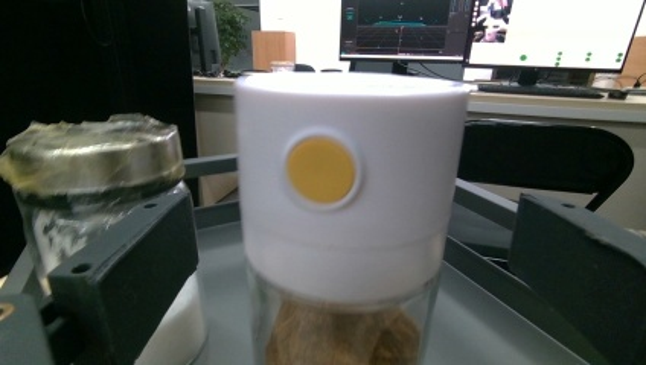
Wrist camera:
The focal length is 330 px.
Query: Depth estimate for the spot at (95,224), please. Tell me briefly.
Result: Estimated at 0.11 metres.
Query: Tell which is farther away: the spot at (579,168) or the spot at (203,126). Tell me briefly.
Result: I think the spot at (203,126).
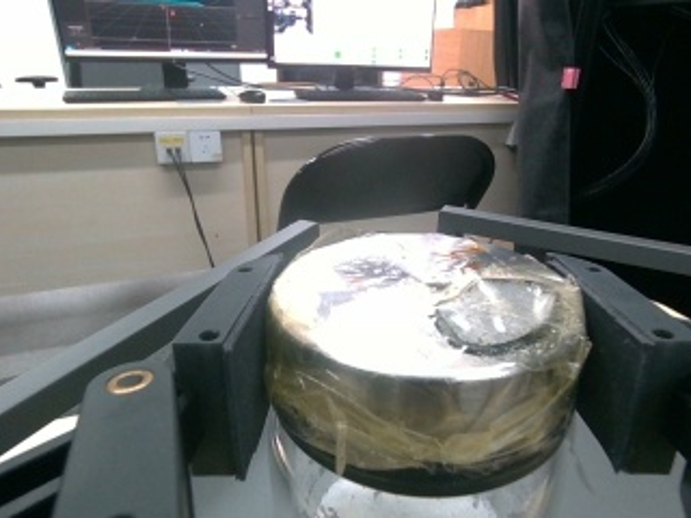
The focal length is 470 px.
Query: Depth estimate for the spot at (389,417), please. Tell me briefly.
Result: Estimated at 0.07 metres.
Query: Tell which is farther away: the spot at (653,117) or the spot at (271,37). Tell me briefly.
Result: I think the spot at (271,37).
